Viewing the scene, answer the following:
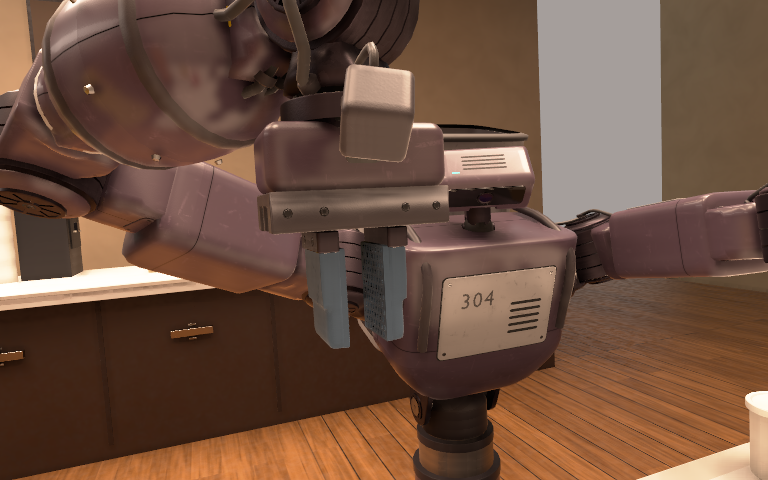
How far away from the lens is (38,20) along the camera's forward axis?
12.391ft

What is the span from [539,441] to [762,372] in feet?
6.381

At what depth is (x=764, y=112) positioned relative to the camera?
18.500 ft

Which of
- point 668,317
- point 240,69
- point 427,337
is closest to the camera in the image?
point 240,69

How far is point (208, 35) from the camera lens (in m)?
0.259

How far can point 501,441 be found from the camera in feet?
8.531

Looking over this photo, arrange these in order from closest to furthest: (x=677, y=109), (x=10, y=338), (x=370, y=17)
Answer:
(x=370, y=17) → (x=10, y=338) → (x=677, y=109)

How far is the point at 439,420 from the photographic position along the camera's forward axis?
0.863 m

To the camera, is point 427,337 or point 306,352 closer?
point 427,337

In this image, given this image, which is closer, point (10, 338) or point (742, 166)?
point (10, 338)

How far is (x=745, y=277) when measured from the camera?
5978mm

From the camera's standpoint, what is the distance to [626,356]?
3820mm

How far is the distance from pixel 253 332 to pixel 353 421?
0.804m

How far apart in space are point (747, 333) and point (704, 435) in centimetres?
225.8

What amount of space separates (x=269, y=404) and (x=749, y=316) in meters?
4.654

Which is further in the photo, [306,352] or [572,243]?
[306,352]

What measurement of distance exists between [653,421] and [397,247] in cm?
306.5

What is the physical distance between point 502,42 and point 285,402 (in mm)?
4362

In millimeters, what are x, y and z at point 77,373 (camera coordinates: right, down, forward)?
(-1606, 699, 2556)

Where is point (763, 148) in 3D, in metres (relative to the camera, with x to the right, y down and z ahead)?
(4.417, -1.065, 5.678)

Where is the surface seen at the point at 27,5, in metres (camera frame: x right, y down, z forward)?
(-2.762, -1.817, 3.780)

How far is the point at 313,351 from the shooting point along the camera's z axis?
3.002m

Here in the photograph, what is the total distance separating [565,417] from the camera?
2838mm
